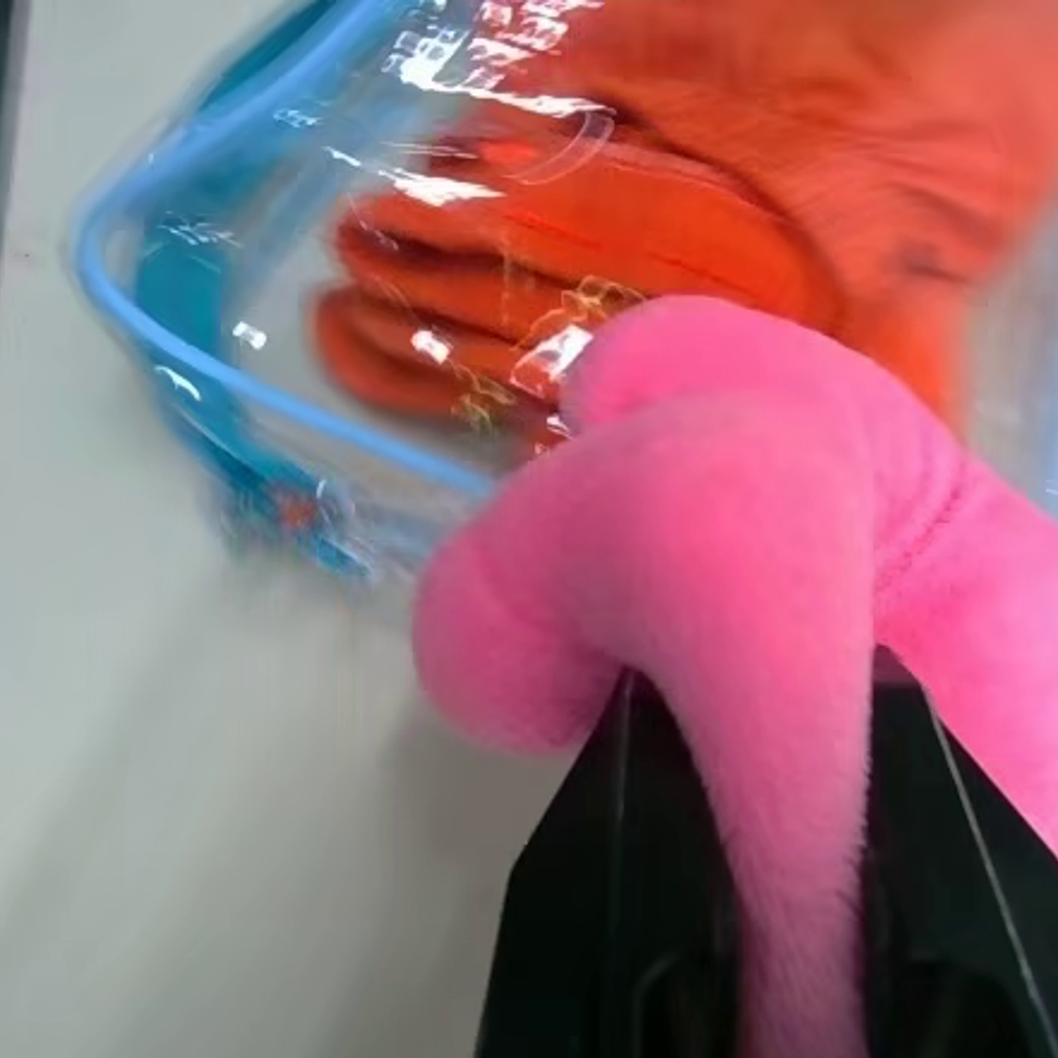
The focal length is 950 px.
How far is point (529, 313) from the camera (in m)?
0.176
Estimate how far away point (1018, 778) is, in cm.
9.5
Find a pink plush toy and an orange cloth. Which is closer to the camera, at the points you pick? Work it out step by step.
Pink plush toy: pixel (754, 517), depth: about 6.6 cm
Orange cloth: pixel (828, 166), depth: about 18.1 cm
Compare the depths: 6.6 < 18.1
Closer to the camera: pink plush toy
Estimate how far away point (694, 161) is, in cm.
19.0
